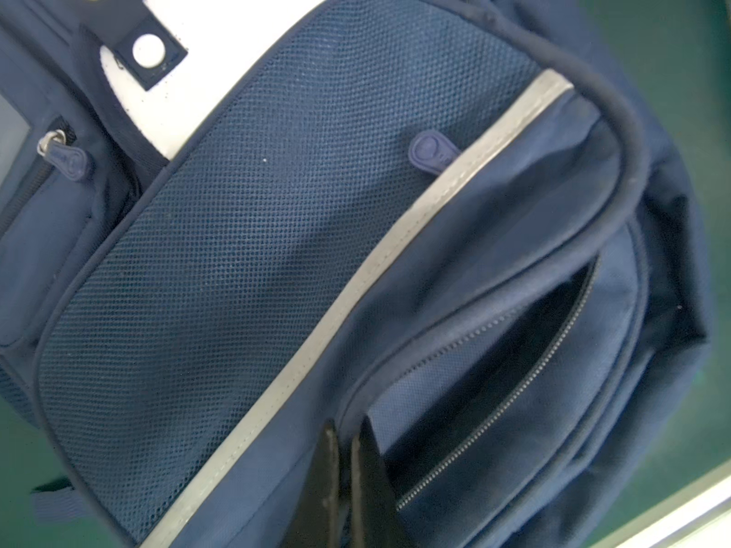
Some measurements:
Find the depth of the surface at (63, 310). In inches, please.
4.4 in
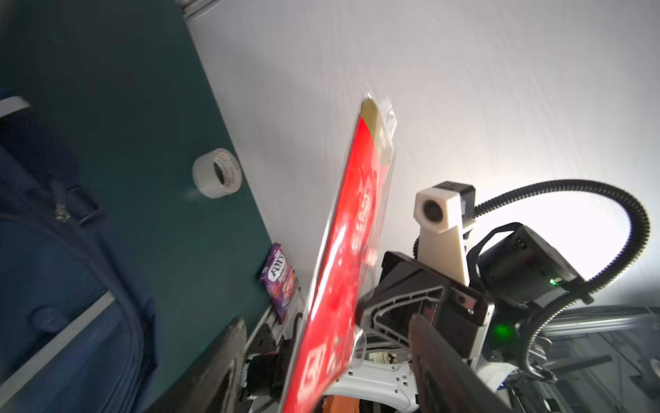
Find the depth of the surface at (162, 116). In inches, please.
16.6 in
